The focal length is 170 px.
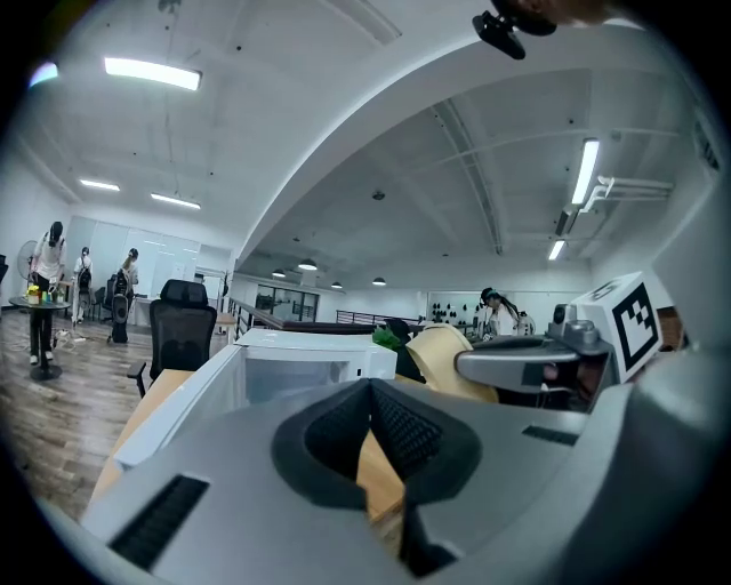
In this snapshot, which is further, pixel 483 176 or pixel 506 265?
pixel 506 265

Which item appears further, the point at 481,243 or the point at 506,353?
the point at 481,243

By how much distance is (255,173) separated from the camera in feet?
9.04

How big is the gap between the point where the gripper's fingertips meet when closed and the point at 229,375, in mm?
293

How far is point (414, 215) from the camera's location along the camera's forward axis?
12.265 ft

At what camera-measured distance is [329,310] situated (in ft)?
19.73

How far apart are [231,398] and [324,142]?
1.31 meters

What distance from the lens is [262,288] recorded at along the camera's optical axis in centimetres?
532.1

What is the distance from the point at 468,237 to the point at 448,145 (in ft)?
9.74

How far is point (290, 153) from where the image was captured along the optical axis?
7.739ft

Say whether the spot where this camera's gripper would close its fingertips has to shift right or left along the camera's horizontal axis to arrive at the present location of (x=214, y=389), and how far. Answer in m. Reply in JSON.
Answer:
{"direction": "left", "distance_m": 0.210}

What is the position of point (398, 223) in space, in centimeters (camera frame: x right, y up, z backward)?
(84.7, 178.4, -415.2)

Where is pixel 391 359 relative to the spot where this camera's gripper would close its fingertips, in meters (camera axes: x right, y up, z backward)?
(0.070, -0.141, -0.377)

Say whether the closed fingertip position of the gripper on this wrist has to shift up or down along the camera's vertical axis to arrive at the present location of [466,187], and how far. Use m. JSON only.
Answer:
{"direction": "up", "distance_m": 1.967}

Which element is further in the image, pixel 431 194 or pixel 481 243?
pixel 481 243

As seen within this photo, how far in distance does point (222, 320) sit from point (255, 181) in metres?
3.06

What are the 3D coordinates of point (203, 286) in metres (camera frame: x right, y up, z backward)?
(-1.174, 0.054, -0.990)

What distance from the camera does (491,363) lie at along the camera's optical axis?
4.51 inches

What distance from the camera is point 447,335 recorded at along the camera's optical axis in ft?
0.53

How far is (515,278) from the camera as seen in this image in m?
4.34

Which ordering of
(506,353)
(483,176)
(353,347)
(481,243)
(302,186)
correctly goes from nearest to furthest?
(506,353) → (353,347) → (302,186) → (483,176) → (481,243)

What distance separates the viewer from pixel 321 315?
19.789 ft

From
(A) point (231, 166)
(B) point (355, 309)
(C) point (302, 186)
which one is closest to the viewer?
(C) point (302, 186)

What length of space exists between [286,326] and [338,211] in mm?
3666

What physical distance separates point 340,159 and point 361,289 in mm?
5065

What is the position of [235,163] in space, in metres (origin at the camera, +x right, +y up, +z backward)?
(-2.519, 2.541, -2.424)

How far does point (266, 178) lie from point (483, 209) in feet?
14.82
